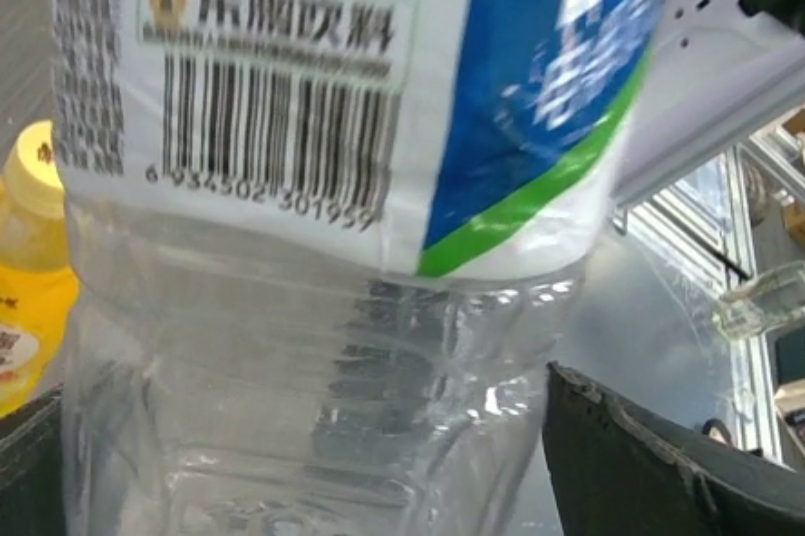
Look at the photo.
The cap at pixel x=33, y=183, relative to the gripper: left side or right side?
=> From the hand's current position, the cap at pixel x=33, y=183 is to the left.
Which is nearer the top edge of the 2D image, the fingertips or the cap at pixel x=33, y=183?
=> The cap at pixel x=33, y=183 is closer to the top edge than the fingertips.
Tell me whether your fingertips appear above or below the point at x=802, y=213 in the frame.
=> The fingertips appear below the point at x=802, y=213 in the frame.
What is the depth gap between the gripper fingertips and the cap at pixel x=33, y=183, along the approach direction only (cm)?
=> Ignoring sideways offset, the cap at pixel x=33, y=183 is ahead of the fingertips along the tool axis by 10 cm.
